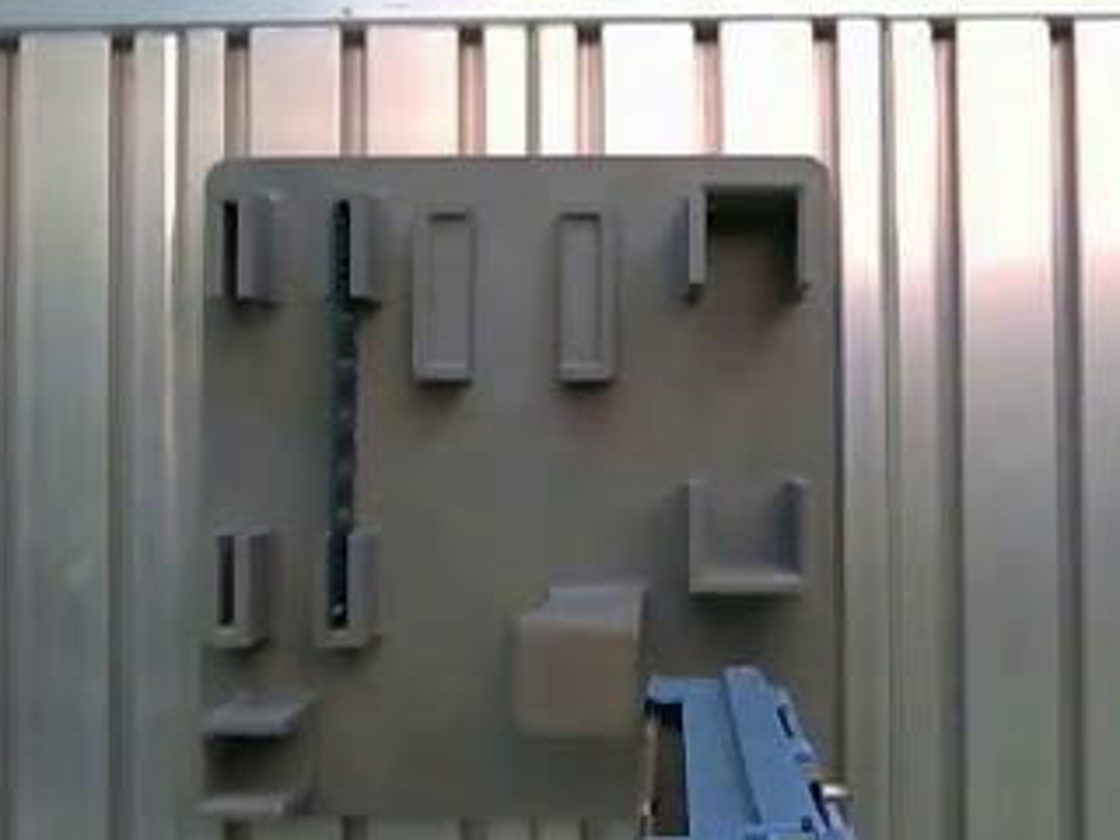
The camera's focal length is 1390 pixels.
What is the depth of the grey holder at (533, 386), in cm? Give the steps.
Real span: about 21.3 cm
Opposite edges: (521, 162), (521, 813)
Span in pixels = 813 - 162 = 651 px
Depth = focal length * real span / span in pixels = 1390 * 21.3 / 651 = 45.5 cm
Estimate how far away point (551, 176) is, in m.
0.45
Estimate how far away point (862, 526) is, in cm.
46.1
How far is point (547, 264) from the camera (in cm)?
45.1
